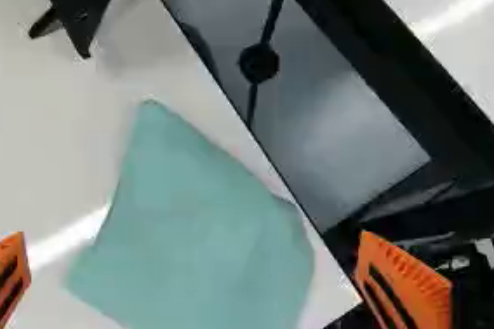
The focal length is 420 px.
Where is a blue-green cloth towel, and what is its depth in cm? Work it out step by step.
Position in the image: (199, 260)
Opposite edges: (109, 213), (305, 296)
Size in the image = √((305 - 109)² + (296 - 213)²) = 213 px
True size ≈ 20.3 cm
Distance = focal length × true size / size in the image = 420 × 20.3 / 213 = 40.0 cm
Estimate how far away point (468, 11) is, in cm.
29.5
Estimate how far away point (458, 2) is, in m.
0.30
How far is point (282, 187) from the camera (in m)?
0.43
